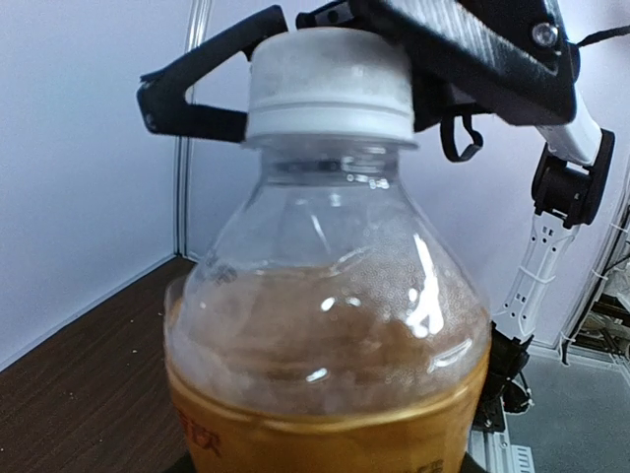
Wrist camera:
| farther from camera (the point at x=198, y=77 vs the point at x=551, y=448) | The point at x=551, y=448. |
| farther from camera (the point at x=548, y=179 vs the point at x=199, y=32) | The point at x=199, y=32. |
| farther from camera (the point at x=103, y=225 vs the point at x=216, y=160) | The point at x=216, y=160. |
| range the point at x=59, y=346 to the point at x=103, y=225 | 258mm. |
| the point at x=199, y=32 to the point at x=551, y=448 dist | 1116mm. |
| the point at x=59, y=346 depth (from camera) | 433mm. |
| straight-line distance the point at x=198, y=77 to the point at x=548, y=179 | 432mm. |
